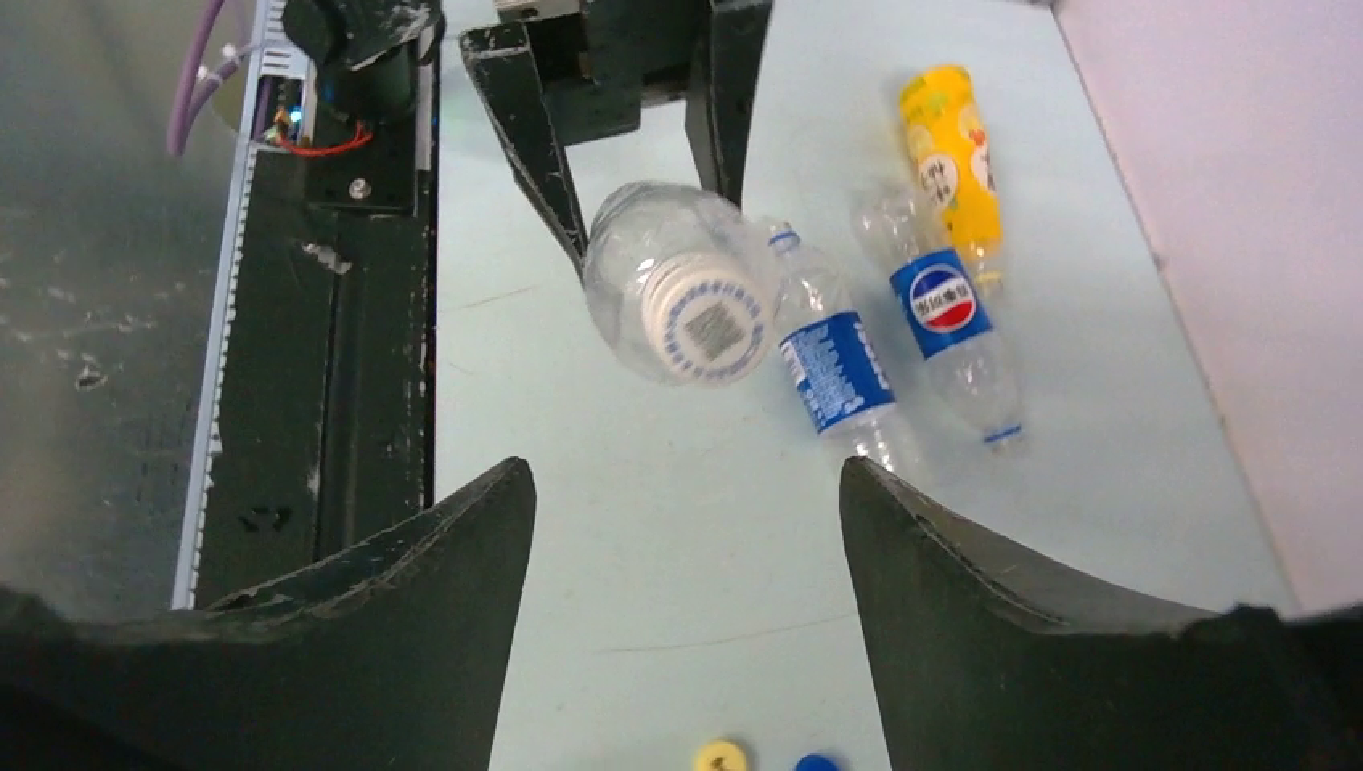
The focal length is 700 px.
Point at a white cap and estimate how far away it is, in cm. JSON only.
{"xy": [708, 305], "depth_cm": 16.3}
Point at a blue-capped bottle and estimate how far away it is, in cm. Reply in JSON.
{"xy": [896, 224], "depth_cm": 58.2}
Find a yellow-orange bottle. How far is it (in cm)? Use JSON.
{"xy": [944, 127], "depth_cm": 60.7}
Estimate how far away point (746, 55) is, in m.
0.237
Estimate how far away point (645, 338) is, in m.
0.175
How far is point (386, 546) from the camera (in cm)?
9.5
